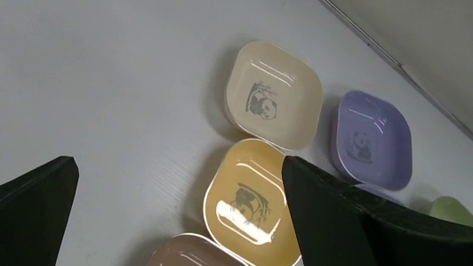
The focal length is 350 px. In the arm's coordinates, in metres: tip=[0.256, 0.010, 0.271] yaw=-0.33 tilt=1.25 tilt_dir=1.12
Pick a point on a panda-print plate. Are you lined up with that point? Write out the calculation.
Panda-print plate: at (273, 93)
Going straight down, the gripper lands at: (104, 214)
Gap right in the picture ~ 0.226 m
Gap up in the picture ~ 0.176 m
Picture right, in the arm's axes = (cos(yaw), sin(yaw)) = (cos(-0.33), sin(-0.33)) = (0.946, -0.324)
Picture up, in the arm's axes = (-sin(yaw), cos(yaw)) = (0.324, 0.946)
Move = gap right * picture right + gap up * picture up = 0.226 * (0.946, -0.324) + 0.176 * (0.324, 0.946) = (0.271, 0.093) m
Goal = tip + move = (0.256, 0.010) + (0.271, 0.093) = (0.527, 0.103) m
Distance to move = sqrt(0.271**2 + 0.093**2) = 0.287 m
Lined up (within 0.02 m)? 0.287 >= 0.02, so no
